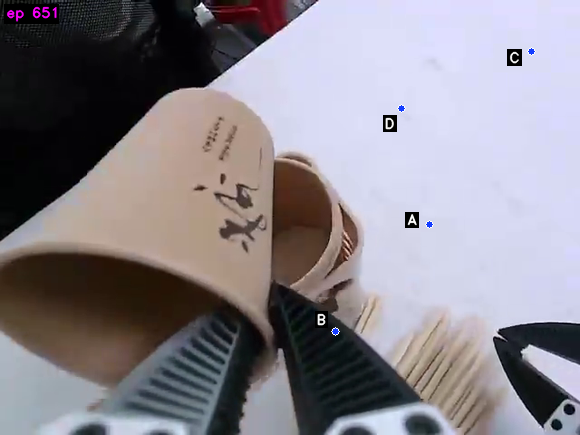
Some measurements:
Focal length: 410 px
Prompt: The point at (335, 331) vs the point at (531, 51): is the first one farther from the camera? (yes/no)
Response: no

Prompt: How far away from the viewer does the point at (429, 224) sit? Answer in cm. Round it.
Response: 34

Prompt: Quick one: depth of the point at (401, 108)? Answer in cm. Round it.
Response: 38

